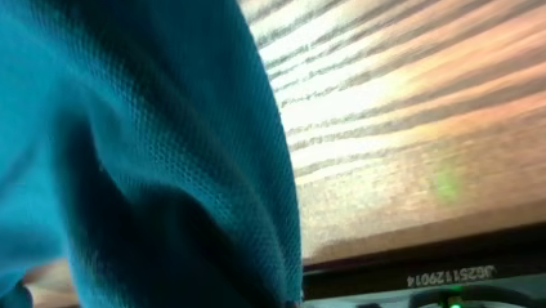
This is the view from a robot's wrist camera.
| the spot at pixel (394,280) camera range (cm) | 23 |
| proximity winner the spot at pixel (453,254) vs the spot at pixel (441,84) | spot at pixel (441,84) |
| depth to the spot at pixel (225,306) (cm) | 9 |
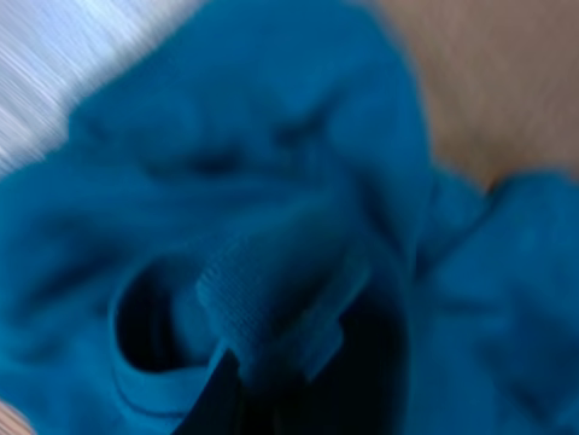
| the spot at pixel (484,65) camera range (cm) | 21 |
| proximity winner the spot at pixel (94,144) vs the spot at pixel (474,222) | spot at pixel (94,144) |
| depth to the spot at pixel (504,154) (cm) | 22 |
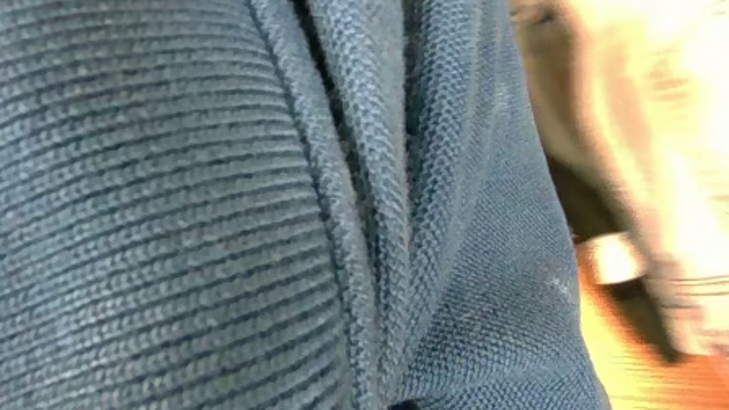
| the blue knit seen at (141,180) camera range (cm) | 6 |
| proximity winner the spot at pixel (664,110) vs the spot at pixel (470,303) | spot at pixel (470,303) |
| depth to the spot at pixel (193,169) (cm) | 6 |
